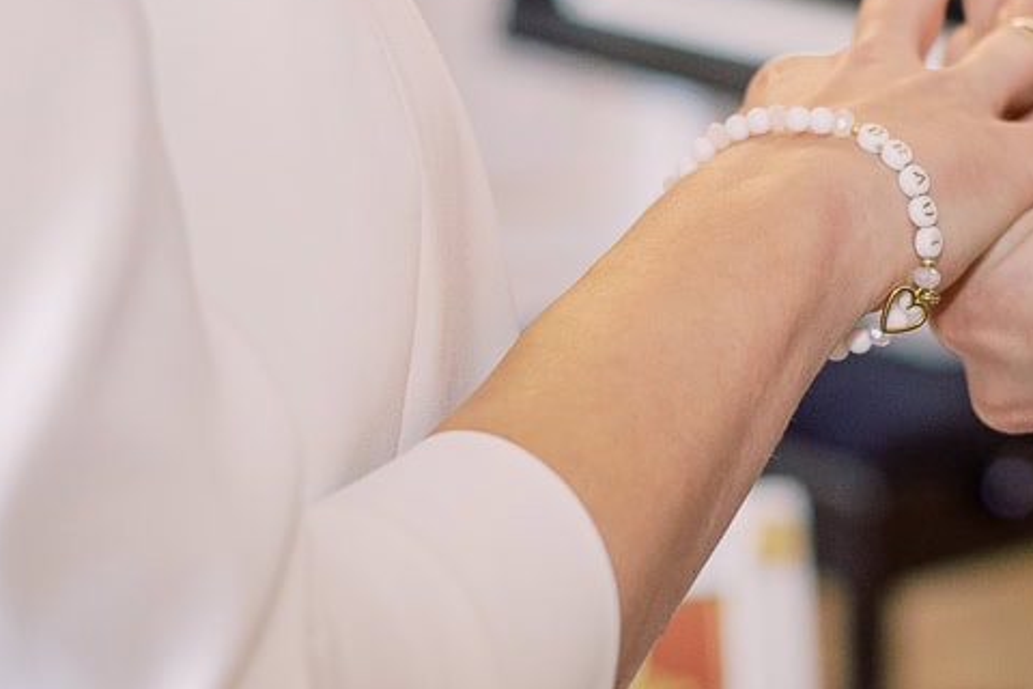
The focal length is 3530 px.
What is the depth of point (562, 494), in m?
0.711
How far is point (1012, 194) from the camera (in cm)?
90.5
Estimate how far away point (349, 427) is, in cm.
71.5
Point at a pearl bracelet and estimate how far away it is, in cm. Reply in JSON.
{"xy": [911, 184], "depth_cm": 87.8}
